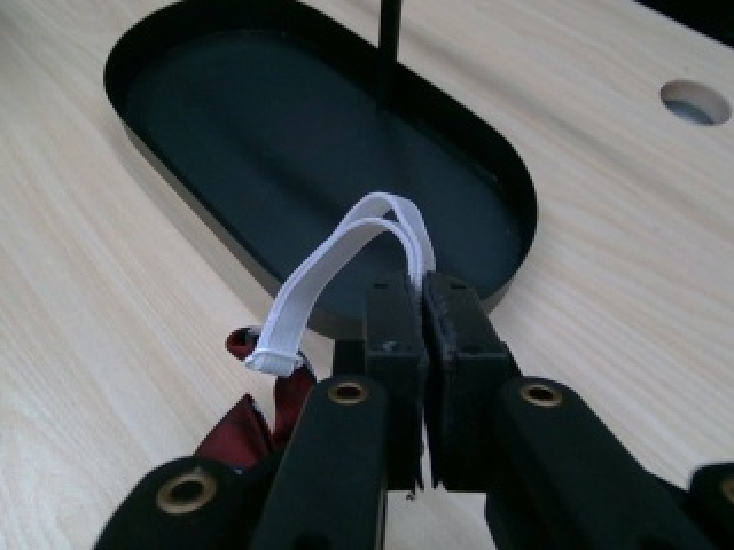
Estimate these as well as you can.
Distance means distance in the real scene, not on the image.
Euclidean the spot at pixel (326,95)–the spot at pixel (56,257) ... 7.6 in.
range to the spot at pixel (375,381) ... 2.9 in.
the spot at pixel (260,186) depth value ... 11.5 in.
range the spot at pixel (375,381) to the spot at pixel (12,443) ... 8.6 in.
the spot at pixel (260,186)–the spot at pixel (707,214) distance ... 10.6 in.
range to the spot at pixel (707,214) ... 11.8 in.
